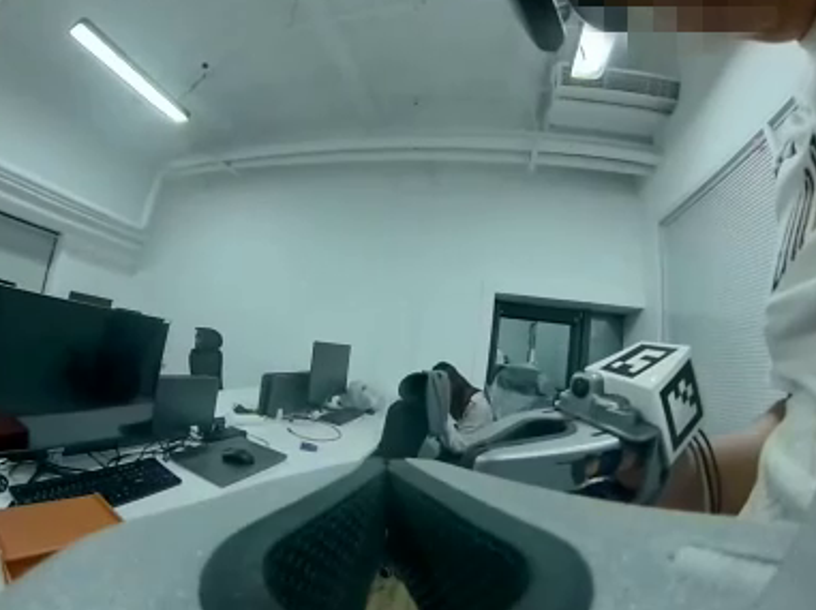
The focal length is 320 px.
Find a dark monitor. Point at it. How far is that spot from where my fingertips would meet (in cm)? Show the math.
Where the fingertips would meet: at (406, 451), depth ≈ 11.0 cm
Dark monitor: at (328, 373), depth ≈ 210.3 cm
Ahead = object depth − fingertip depth = 210.3 − 11.0 = 199.3 cm
Right of the fingertips ≈ -37.6 cm
Down from the fingertips ≈ 41.5 cm
Distance = √(ahead² + right² + down²) = √(199.3² + (-37.6)² + 41.5²) = 207.0 cm
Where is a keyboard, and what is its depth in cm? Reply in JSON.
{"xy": [123, 482], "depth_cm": 64.4}
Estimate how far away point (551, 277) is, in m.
2.419
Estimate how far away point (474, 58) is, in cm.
216.7
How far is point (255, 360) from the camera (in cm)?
300.4
